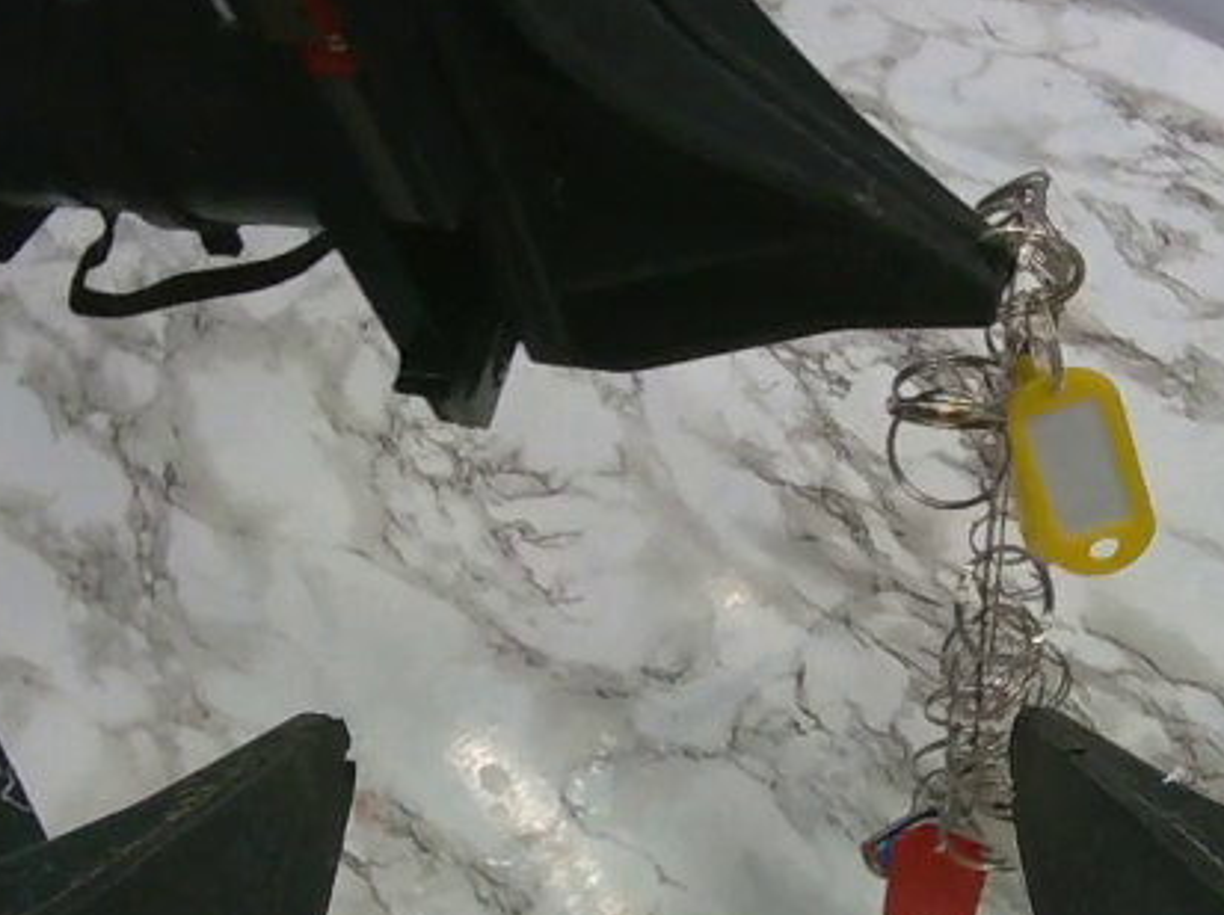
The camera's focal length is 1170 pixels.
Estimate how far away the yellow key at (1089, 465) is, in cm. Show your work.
Actual size ≈ 2.2 cm
Edge pixels: (1016, 477), (1136, 459)
Size in pixels = √((1136 - 1016)² + (477 - 459)²) = 121 px
Distance from the camera = focal length · actual size / size in pixels = 1170 · 2.2 / 121 = 21.3 cm
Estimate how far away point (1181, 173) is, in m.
0.595
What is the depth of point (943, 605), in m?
0.443
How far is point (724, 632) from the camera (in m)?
0.438
